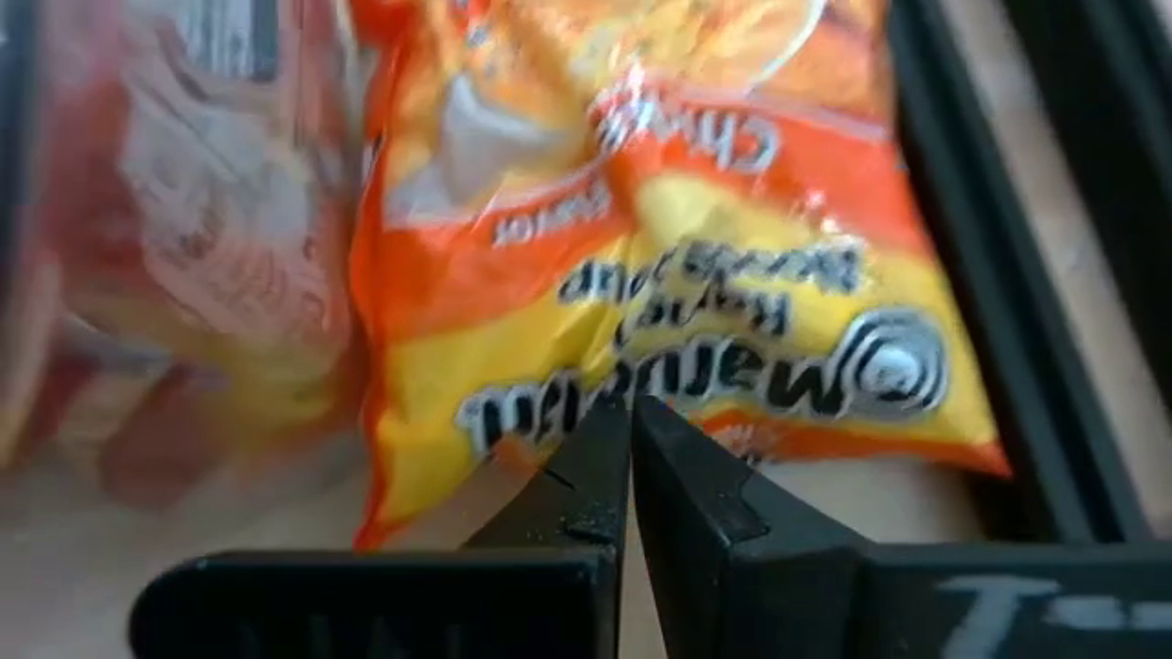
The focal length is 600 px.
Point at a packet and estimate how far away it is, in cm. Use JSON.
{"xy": [641, 229], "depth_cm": 10.8}
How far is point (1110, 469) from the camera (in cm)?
12.9
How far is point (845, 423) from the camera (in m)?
0.118
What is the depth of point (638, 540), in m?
0.132
